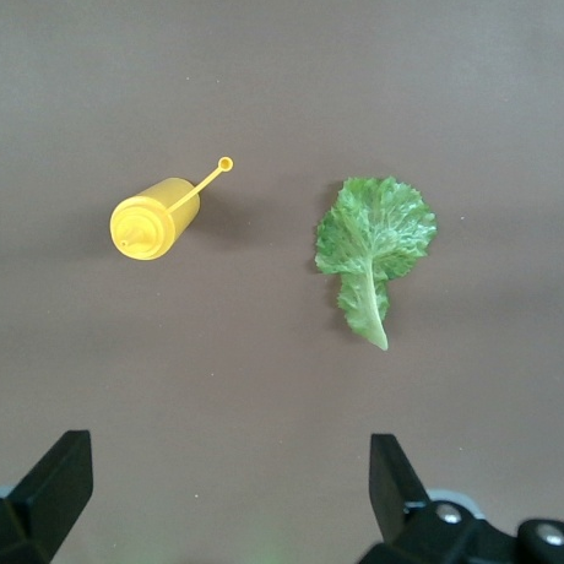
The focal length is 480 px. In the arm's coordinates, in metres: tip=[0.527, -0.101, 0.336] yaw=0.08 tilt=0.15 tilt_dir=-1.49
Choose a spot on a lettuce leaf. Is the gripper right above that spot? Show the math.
Lettuce leaf: at (379, 227)
Spot straight below the gripper: (252, 243)
Error right in the picture: about 0.125 m
Error up in the picture: about 0.018 m
Picture right, in the arm's axes = (cos(yaw), sin(yaw)) = (cos(0.08), sin(0.08)) = (0.997, 0.080)
Picture up, in the arm's axes = (-sin(yaw), cos(yaw)) = (-0.080, 0.997)
Move = error right * picture right + error up * picture up = 0.125 * (0.997, 0.080) + 0.018 * (-0.080, 0.997) = (0.123, 0.028) m
New position = tip + move = (0.527, -0.101) + (0.123, 0.028) = (0.650, -0.073) m
Distance to move = sqrt(0.123^2 + 0.028^2) = 0.126 m
Lined up (within 0.02 m)? 0.126 >= 0.02, so no
